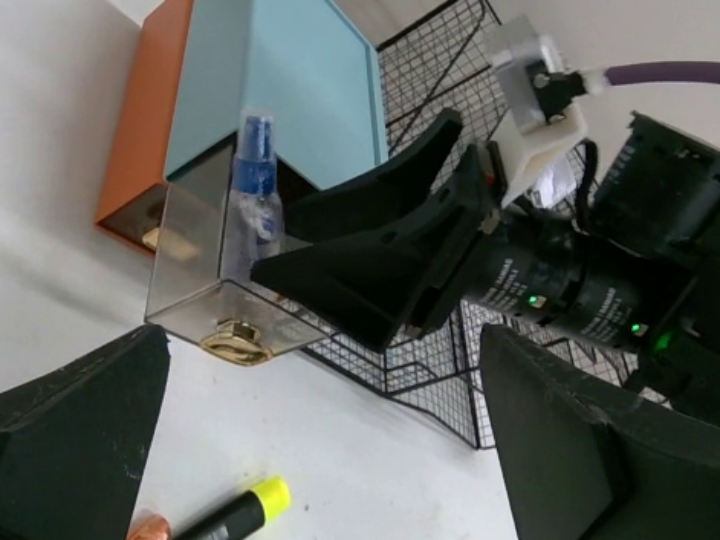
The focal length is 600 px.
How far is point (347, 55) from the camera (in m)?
0.508
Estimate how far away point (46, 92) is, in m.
0.418
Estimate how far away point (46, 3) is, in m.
0.449
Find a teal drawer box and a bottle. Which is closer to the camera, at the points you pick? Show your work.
Teal drawer box: pixel (271, 48), depth: about 39.8 cm
Bottle: pixel (254, 216), depth: about 31.8 cm
Compare the depths: 31.8 < 39.8
Answer: bottle
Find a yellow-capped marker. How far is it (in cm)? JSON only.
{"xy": [207, 539], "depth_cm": 37.7}
